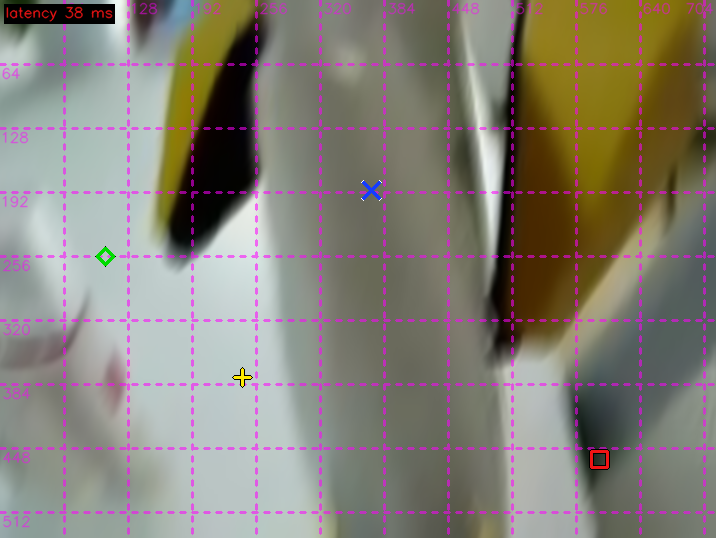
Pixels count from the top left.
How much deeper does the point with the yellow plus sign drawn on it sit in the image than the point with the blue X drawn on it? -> 19.5 centimeters
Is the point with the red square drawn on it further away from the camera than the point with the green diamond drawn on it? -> no
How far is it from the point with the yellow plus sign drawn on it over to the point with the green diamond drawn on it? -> 15.5 centimeters
